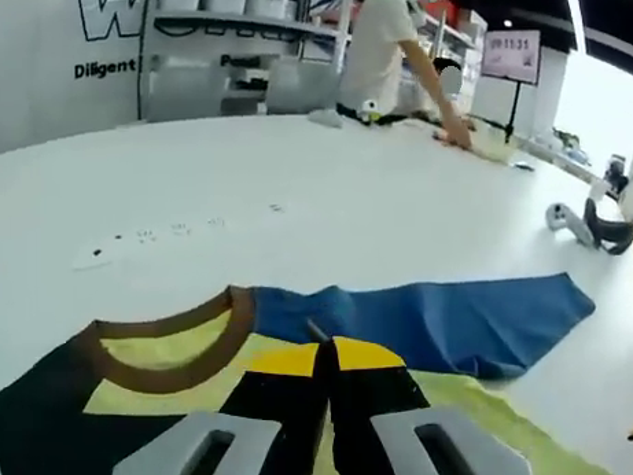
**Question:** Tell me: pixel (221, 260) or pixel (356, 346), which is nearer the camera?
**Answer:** pixel (356, 346)

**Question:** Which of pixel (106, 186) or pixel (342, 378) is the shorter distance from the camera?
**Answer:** pixel (342, 378)

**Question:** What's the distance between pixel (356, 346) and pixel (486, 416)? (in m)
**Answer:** 0.149 m

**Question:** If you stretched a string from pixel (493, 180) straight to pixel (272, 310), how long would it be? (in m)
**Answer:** 0.696 m

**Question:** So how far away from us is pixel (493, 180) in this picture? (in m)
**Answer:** 0.660 m

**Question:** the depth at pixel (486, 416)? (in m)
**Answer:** 0.151 m

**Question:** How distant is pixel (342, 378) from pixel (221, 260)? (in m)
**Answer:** 0.218 m

